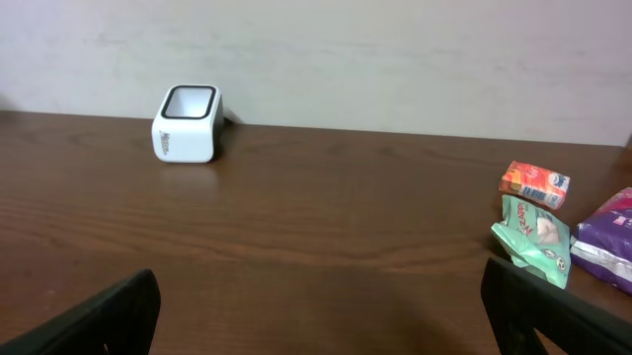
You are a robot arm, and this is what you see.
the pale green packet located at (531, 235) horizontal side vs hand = right
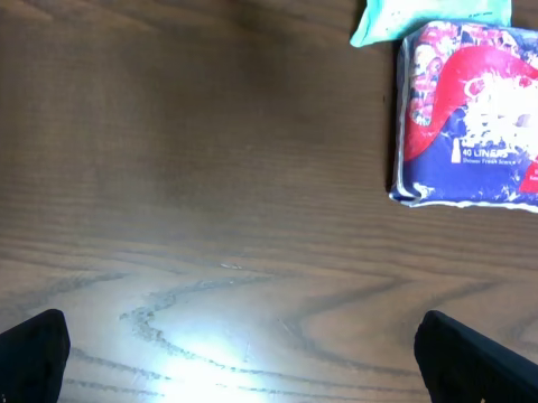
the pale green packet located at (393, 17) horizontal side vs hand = right
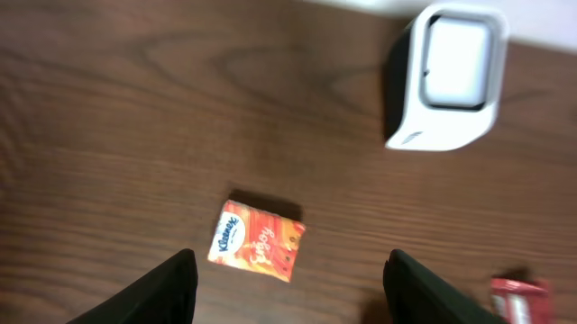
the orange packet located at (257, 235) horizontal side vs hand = left
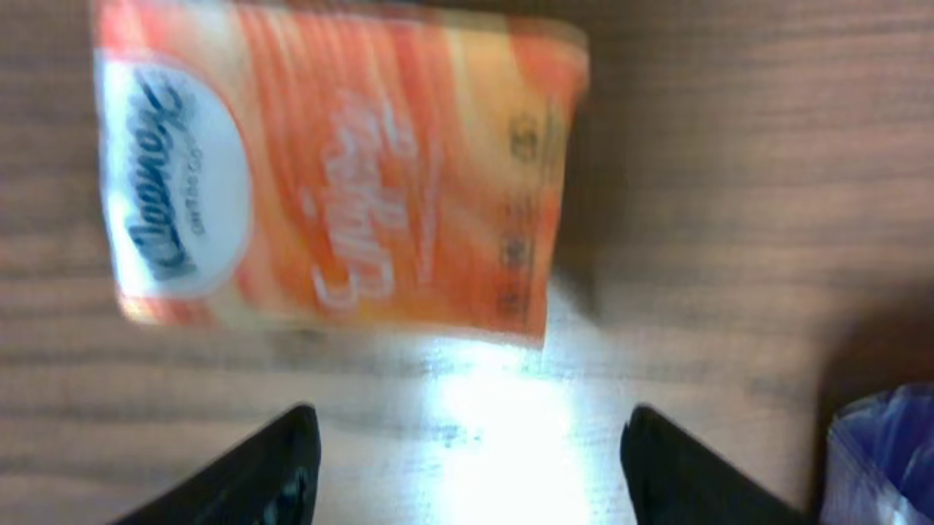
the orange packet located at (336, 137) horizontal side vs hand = left
